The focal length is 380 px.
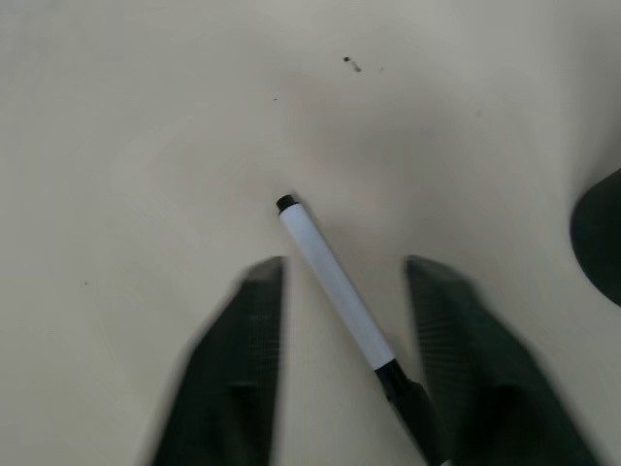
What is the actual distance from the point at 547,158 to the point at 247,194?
12.3 cm

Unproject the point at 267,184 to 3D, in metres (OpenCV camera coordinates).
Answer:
(-0.017, -0.019, 0.146)

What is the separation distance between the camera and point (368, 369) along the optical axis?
0.125 meters

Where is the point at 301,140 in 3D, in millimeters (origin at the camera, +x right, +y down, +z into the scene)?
(-4, -37, 152)

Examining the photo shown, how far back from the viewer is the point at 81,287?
0.132 meters

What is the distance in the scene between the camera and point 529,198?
153 mm

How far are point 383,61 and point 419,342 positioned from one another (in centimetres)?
12.3

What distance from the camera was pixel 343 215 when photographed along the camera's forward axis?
144 millimetres

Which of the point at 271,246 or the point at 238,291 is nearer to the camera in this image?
the point at 238,291

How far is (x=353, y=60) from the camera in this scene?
0.163m

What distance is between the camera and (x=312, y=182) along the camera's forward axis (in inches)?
5.79

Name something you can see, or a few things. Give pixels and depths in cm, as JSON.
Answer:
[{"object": "white marker", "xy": [335, 285], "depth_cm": 13.3}]

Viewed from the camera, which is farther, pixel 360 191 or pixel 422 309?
pixel 360 191

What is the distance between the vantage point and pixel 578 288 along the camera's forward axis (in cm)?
14.6

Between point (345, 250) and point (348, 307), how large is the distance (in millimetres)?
21

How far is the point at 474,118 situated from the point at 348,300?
9.4 centimetres

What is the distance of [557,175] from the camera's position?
0.157 meters
